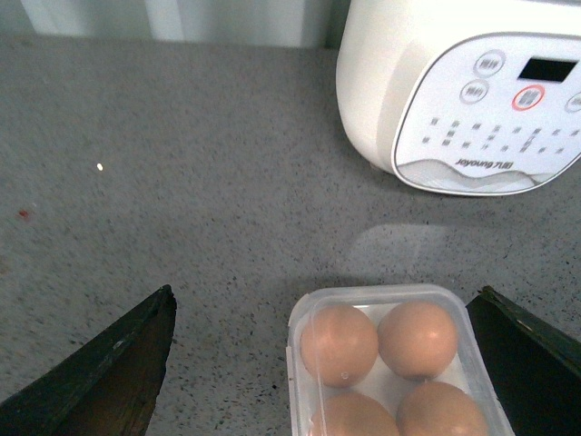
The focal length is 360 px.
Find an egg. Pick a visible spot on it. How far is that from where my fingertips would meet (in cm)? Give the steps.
Where the fingertips would meet: at (321, 299), depth ≈ 10.2 cm
Egg: at (339, 343), depth ≈ 17.7 cm
Ahead = object depth − fingertip depth = 17.7 − 10.2 = 7.5 cm
Right of the fingertips ≈ 1.5 cm
Down from the fingertips ≈ 3.7 cm
Straight-line distance = √(ahead² + right² + down²) = √(7.5² + 1.5² + 3.7²) = 8.5 cm
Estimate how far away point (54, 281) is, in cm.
24.9
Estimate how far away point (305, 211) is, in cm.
30.6
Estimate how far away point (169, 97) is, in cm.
39.4
